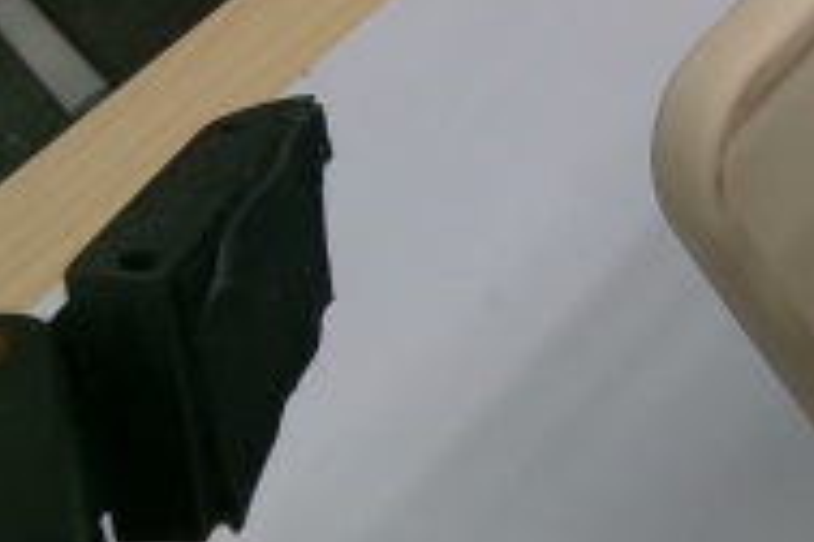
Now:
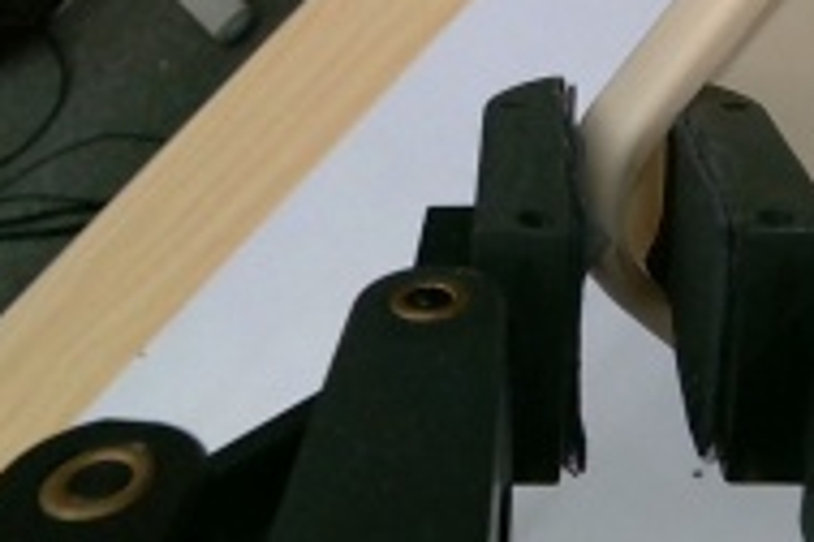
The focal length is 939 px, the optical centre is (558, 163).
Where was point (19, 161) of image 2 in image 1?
out of view
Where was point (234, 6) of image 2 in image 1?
[96, 84]
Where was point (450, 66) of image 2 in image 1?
hidden
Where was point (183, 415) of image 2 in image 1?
out of view
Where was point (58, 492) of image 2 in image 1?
on the gripper
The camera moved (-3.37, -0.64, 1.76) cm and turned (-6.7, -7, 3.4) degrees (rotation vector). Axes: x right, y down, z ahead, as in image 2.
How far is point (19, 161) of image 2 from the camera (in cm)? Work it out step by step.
Same point in image 1: out of view, so can't triangulate
Depth ≈ 142.2 cm
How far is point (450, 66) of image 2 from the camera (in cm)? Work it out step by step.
Same point in image 1: hidden, so can't triangulate
Depth ≈ 37.0 cm
